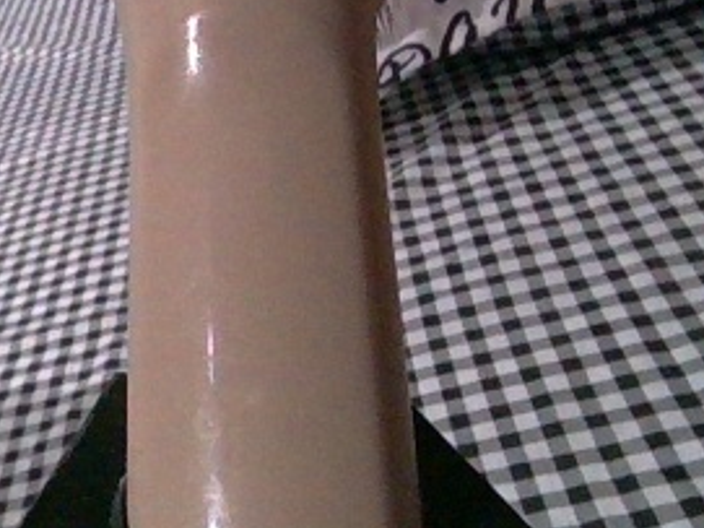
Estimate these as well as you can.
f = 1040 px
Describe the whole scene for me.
A smooth, glossy beige cylindrical object fills the middle of the view, running from the top edge to the bottom. Behind it is a black-and-white checkered cloth, with part of a pale item with dark lettering at the top. Dark shapes show at the bottom on either side of the beige object.
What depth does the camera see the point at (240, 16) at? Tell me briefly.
Measured from the camera, the point at (240, 16) is 9.1cm away.
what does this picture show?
A close-up of a shiny beige cylinder-like object in front of a black-and-white gingham cloth.
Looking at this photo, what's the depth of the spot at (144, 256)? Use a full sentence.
The distance between the lens and the spot at (144, 256) is 8.7cm.
